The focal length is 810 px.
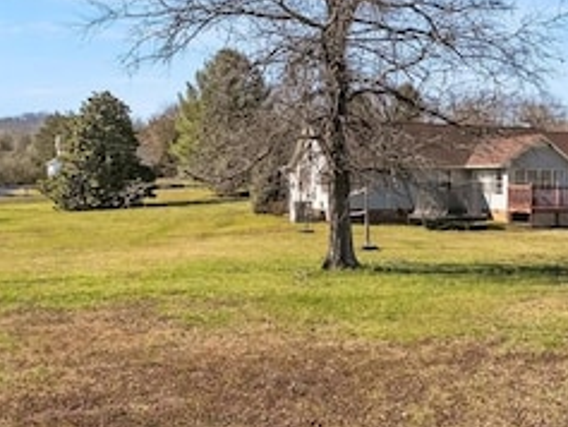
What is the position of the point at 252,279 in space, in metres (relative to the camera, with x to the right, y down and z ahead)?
(-0.48, 1.13, 14.29)

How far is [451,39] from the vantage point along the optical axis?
42.0 ft

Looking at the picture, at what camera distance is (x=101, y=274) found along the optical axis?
1607cm

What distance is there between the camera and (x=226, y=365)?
320 inches

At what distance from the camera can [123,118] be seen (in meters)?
47.6

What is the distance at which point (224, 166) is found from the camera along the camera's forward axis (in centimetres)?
1431

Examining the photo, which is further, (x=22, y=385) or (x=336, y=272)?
(x=336, y=272)

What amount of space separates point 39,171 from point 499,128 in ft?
212

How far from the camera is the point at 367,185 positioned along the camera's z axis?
16.2 m

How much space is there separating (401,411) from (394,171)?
27.1 ft

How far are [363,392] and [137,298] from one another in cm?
618

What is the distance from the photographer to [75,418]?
6.54 metres

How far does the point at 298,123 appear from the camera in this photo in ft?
44.9

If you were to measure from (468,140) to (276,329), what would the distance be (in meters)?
7.45

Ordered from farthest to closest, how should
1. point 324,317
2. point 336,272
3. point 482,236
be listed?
point 482,236
point 336,272
point 324,317

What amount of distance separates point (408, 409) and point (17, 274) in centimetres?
1168

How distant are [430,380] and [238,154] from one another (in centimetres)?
751

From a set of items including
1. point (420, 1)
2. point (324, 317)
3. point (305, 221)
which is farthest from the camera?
point (305, 221)

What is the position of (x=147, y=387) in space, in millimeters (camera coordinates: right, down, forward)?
(-1160, 1518, 7409)

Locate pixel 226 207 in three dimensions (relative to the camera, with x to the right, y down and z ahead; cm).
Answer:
(-292, -36, 4457)

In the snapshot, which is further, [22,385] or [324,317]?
[324,317]

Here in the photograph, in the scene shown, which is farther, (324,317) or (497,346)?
(324,317)

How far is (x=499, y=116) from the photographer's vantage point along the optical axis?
550 inches
